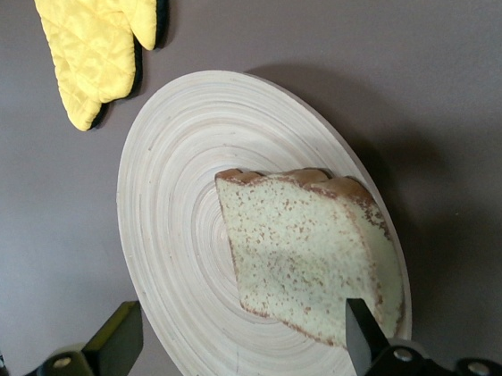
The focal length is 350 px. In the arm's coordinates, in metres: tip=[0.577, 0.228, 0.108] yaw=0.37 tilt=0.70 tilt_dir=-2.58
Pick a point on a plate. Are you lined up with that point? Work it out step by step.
Plate: pixel (209, 122)
Going straight down, the gripper lands at: (310, 261)
Offset right in the image ≈ -0.109 m
Offset up in the image ≈ 0.076 m
Image right, in the arm's axes = (cos(yaw), sin(yaw)) = (cos(0.37), sin(0.37)) = (0.932, 0.362)
Image up, in the arm's axes = (-sin(yaw), cos(yaw)) = (-0.362, 0.932)
Move = offset right × image right + offset up × image up = -0.109 × (0.932, 0.362) + 0.076 × (-0.362, 0.932) = (-0.129, 0.031) m
New position = tip + move = (0.577, 0.228) + (-0.129, 0.031) = (0.448, 0.259) m
Length of the move = √((-0.129)² + 0.031²) = 0.133 m
Lined up (within 0.02 m)? 0.133 ≥ 0.02, so no
